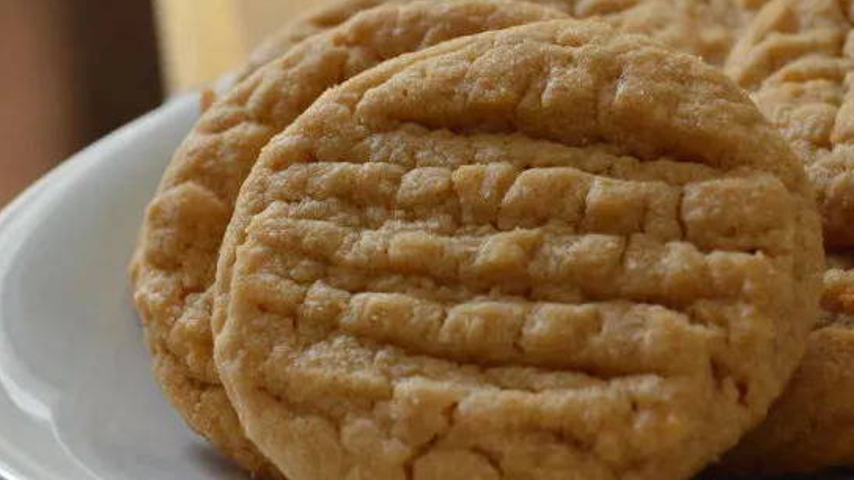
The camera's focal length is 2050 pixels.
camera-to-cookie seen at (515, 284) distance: 245 mm
